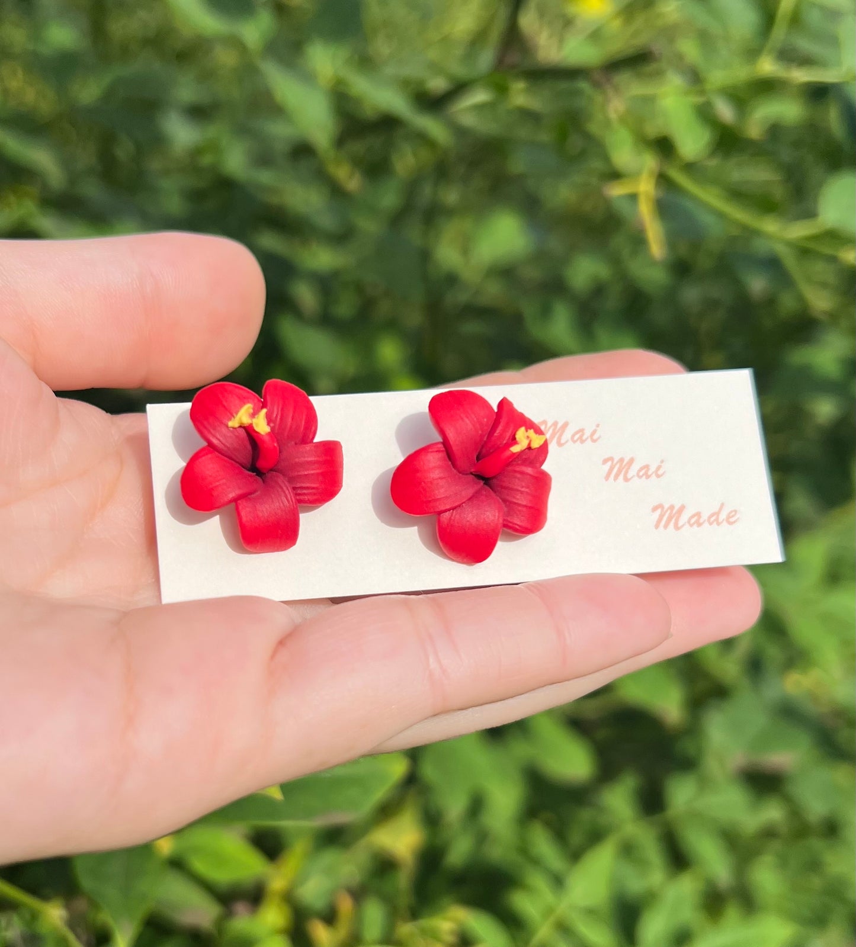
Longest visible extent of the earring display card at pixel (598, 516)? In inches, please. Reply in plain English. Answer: Along its longest axis, the earring display card at pixel (598, 516) measures 3.5in.
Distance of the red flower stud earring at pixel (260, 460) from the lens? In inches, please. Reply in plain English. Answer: The red flower stud earring at pixel (260, 460) is at a depth of 6.5in.
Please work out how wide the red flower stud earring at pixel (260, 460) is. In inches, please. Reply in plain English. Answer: Measured across, the red flower stud earring at pixel (260, 460) comes to 0.9in.
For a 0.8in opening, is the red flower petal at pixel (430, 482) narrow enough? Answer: Yes
